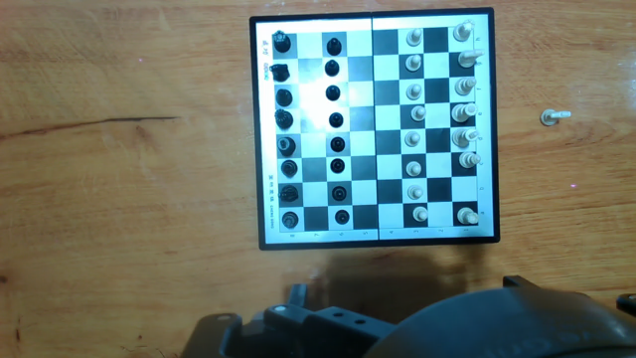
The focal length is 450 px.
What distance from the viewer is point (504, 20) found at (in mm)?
422

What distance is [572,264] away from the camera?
427 millimetres

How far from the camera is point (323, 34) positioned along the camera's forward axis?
40.7cm

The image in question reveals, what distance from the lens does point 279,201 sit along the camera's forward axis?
1.348ft

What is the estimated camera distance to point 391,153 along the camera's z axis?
0.410m

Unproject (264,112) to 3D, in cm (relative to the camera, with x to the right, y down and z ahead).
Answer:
(-5.4, -6.2, 41.0)

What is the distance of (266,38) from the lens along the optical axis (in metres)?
0.408

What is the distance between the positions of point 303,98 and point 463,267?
0.218 metres

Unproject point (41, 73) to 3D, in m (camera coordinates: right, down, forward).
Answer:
(-0.267, -0.101, 0.425)

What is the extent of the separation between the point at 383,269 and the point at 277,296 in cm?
10.3

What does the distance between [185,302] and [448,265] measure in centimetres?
25.3

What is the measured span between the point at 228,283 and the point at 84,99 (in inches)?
8.64

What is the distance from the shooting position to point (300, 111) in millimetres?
409

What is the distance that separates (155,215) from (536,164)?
1.190 ft

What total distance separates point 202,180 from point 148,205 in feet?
0.184

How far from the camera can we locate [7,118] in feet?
1.396

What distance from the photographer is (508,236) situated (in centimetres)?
42.7

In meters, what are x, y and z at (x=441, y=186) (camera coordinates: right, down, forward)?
(0.107, 0.005, 0.411)
